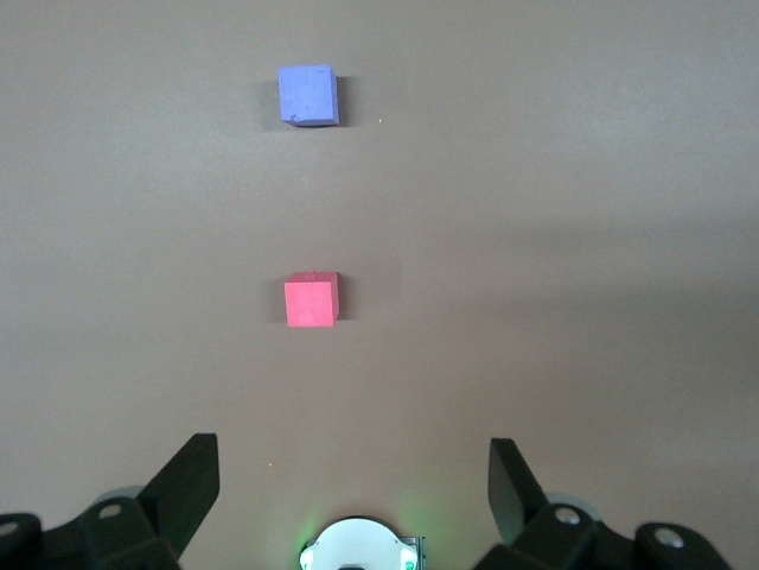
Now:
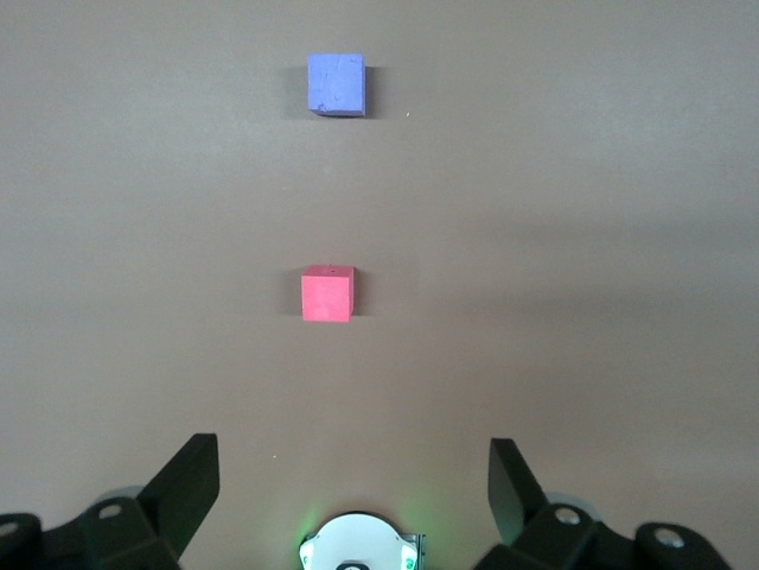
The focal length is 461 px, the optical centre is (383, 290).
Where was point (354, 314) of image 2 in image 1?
[339, 318]
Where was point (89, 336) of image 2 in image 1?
[84, 353]
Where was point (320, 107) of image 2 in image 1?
[293, 118]
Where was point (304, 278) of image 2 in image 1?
[287, 285]
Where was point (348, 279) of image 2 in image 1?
[330, 284]
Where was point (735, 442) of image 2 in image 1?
[730, 429]
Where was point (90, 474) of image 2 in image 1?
[91, 490]
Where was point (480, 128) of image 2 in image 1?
[452, 130]
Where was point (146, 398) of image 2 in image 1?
[142, 411]
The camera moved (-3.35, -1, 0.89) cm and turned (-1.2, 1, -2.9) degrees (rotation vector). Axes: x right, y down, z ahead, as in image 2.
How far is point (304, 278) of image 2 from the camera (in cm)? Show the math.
Same point in image 1: (287, 285)
Lens distortion: small
Corrected for the turn = (287, 285) rotated by (1.2, -1, 2.9) degrees = (279, 270)
Disparity in x = 279 - 304 = -25 px
Pixels from centre = 279 - 383 = -104 px
Depth = (focal length * move right - pixels from centre * move ahead) / disparity = (461 * (-3.35) - (-104) * 0.89) / (-25) = (-1544.35 - (-92.56)) / (-25) = -1451.79 / (-25) = 58.1 cm
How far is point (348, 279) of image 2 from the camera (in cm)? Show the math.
Same point in image 1: (330, 284)
Lens distortion: small
Corrected for the turn = (330, 284) rotated by (1.2, -1, 2.9) degrees = (322, 271)
Disparity in x = 322 - 348 = -26 px
Pixels from centre = 322 - 383 = -61 px
Depth = (focal length * move right - pixels from centre * move ahead) / disparity = (461 * (-3.35) - (-61) * 0.89) / (-26) = (-1544.35 - (-54.29)) / (-26) = -1490.06 / (-26) = 57.3 cm
